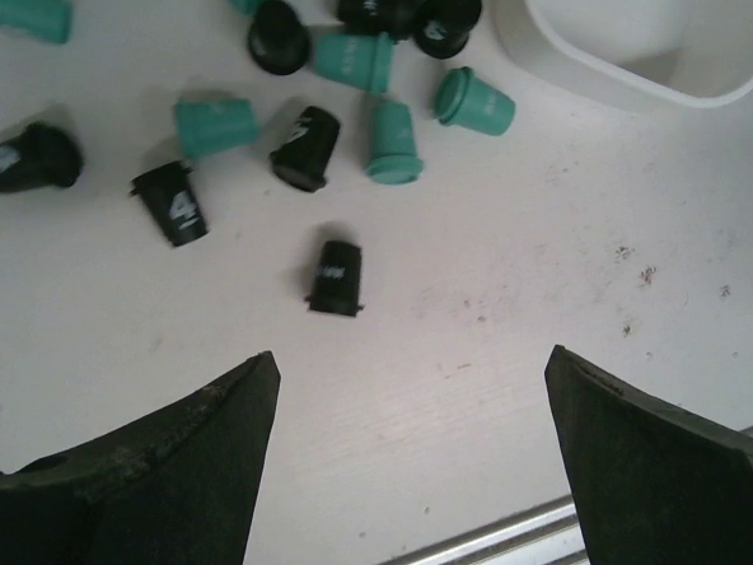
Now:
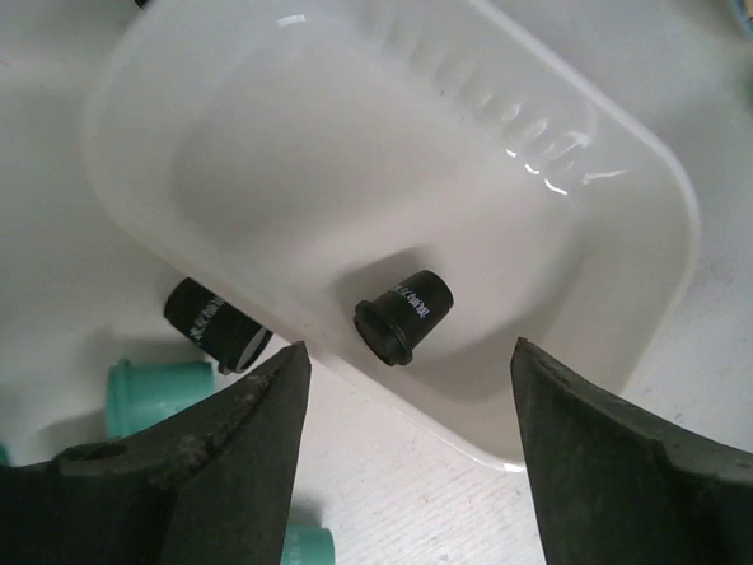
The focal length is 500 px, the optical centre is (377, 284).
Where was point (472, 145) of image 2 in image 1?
out of view
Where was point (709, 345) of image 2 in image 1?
out of view
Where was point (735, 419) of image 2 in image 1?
out of view
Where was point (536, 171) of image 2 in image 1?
out of view
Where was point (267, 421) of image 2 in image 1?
on the gripper
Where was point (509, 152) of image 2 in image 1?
out of view
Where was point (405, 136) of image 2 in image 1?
out of view
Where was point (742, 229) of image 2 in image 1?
out of view
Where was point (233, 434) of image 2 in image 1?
on the gripper
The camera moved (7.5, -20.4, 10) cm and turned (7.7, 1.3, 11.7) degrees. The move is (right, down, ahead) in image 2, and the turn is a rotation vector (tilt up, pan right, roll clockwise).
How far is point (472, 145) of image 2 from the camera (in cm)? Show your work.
Same point in image 1: out of view, so can't triangulate
Estimated depth ~ 26.6 cm
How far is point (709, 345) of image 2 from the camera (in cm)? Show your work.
Same point in image 1: out of view, so can't triangulate
Estimated depth ~ 29.0 cm
